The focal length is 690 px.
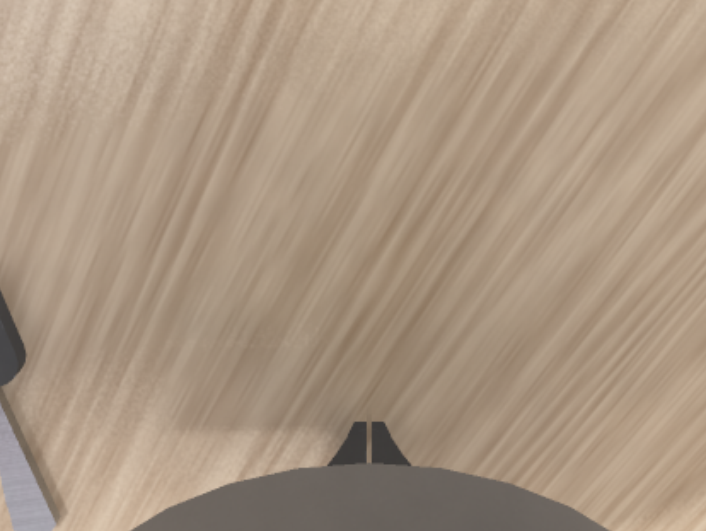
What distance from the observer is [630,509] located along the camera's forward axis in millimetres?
133

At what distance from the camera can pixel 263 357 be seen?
12.0 cm

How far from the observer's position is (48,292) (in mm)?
115

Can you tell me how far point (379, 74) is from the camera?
0.335 feet

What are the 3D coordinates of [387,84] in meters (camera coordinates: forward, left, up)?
(0.103, -0.005, 0.026)

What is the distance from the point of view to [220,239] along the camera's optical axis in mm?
112

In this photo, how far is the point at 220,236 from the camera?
0.111 meters

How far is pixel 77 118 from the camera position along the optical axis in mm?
105

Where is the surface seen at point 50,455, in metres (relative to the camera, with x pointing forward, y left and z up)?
(0.127, 0.056, -0.035)

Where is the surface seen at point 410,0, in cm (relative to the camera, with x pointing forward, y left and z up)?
(9.9, -0.8, 3.7)

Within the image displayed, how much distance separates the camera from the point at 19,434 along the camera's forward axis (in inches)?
4.87

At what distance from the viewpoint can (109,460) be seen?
128 millimetres
